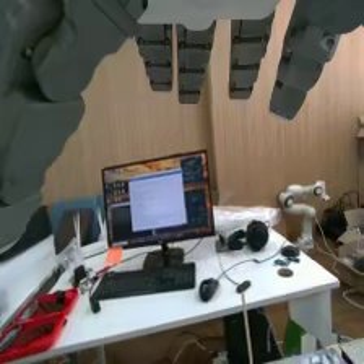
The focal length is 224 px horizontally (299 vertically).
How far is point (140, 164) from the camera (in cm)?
110.8
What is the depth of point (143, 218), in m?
1.101
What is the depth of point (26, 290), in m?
1.051
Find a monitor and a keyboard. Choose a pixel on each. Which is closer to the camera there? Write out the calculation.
Monitor: pixel (160, 202), depth ≈ 109.6 cm
Keyboard: pixel (145, 280), depth ≈ 96.1 cm
Compare the depths: 96.1 < 109.6
Closer to the camera: keyboard
